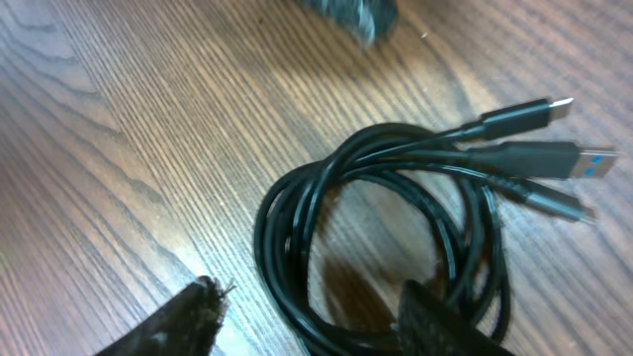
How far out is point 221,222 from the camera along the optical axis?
0.170 m

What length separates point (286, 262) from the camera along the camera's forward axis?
0.437ft

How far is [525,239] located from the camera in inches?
5.27

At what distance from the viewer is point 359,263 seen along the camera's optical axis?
0.151m

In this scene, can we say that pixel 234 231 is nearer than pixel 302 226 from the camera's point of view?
No

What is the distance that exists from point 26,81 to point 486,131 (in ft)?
0.916

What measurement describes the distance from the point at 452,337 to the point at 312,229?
0.251 feet

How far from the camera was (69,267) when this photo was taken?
196mm

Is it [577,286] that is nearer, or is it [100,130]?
[577,286]

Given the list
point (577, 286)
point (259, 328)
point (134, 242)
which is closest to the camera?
point (577, 286)

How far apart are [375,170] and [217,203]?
0.086 metres

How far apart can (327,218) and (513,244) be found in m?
0.081

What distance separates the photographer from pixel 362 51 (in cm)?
15.6

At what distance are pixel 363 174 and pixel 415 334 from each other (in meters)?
0.073

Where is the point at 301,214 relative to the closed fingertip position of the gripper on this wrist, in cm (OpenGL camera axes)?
(-0.5, 1.9, -3.7)

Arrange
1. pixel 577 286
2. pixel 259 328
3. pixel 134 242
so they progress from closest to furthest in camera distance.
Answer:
pixel 577 286 → pixel 259 328 → pixel 134 242

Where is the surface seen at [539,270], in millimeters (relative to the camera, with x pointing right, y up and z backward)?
(94, -39, -132)

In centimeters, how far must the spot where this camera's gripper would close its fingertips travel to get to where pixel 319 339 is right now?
4.2

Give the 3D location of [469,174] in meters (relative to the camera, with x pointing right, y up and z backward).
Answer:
(0.063, 0.001, -0.130)

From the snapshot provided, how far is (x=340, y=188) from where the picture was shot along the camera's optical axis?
155mm

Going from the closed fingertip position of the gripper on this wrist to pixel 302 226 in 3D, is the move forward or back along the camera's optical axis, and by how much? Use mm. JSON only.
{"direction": "forward", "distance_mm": 38}

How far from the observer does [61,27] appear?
20.8 cm

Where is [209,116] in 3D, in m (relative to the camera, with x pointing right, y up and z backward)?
(-0.057, 0.033, -0.176)

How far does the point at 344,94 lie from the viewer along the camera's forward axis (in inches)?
6.18

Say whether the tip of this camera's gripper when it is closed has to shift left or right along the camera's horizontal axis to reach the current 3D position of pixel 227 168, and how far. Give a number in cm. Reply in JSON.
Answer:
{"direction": "left", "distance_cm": 4.6}

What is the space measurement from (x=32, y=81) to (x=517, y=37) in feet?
0.943
